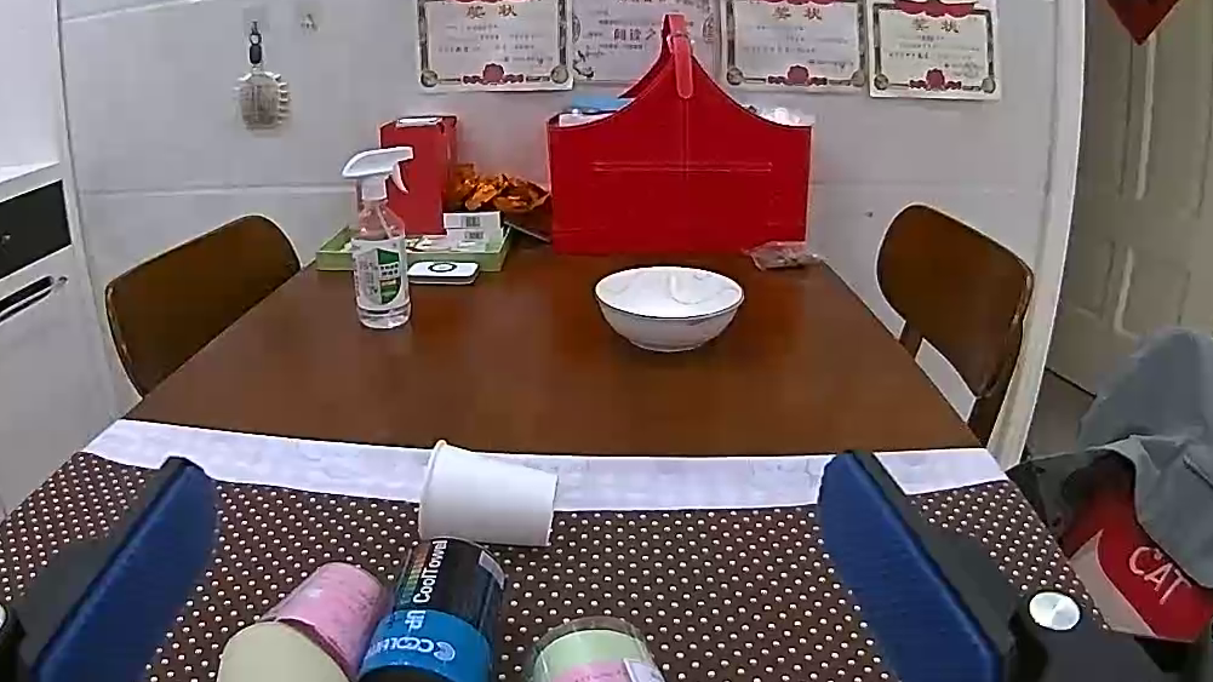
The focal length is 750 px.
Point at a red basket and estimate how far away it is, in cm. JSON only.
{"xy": [679, 179], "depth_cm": 113.2}
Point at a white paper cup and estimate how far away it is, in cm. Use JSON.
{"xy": [491, 494], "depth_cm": 48.8}
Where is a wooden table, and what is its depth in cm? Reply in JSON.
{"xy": [539, 373], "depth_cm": 77.6}
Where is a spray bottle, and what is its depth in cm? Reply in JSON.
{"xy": [382, 252], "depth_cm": 88.5}
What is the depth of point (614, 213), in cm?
116.7
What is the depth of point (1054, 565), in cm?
39.7
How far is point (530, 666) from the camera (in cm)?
34.0
